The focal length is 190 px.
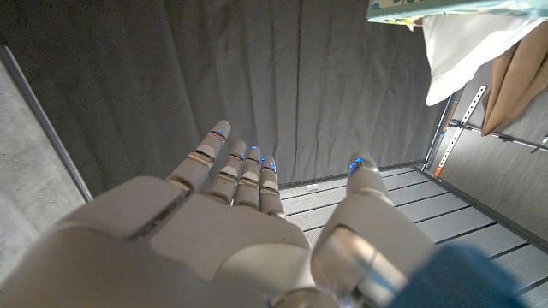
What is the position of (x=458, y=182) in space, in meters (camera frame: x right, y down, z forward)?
(1.848, 0.206, 1.953)

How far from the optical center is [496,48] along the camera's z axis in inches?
4.82

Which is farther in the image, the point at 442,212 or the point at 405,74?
the point at 442,212

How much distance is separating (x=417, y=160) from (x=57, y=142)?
1492mm

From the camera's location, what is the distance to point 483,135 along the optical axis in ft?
5.73

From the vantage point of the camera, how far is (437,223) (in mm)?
1649

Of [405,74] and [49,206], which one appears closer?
[49,206]

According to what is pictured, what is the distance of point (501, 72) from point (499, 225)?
1133 millimetres

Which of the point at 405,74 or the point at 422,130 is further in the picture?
the point at 422,130

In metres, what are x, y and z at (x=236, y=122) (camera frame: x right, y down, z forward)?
(-0.145, -0.126, 0.687)

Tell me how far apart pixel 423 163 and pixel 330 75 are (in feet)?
2.58

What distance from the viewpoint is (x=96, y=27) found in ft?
1.59

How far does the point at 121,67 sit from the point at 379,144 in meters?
1.01

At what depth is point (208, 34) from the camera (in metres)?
0.55

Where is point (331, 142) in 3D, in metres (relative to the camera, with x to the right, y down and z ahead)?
(0.235, -0.074, 0.837)

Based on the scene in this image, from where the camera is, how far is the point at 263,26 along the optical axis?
580 mm

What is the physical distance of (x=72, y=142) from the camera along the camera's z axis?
1.906ft

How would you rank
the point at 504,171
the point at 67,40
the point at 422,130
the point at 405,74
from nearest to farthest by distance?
the point at 67,40
the point at 405,74
the point at 422,130
the point at 504,171

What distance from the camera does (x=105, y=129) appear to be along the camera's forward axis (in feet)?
1.93

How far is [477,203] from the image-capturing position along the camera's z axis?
1.76 meters

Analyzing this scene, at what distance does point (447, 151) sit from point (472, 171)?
28.5 cm

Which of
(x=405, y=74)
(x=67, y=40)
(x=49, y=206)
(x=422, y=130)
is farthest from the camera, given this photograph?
(x=422, y=130)

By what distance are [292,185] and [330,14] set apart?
61.1cm
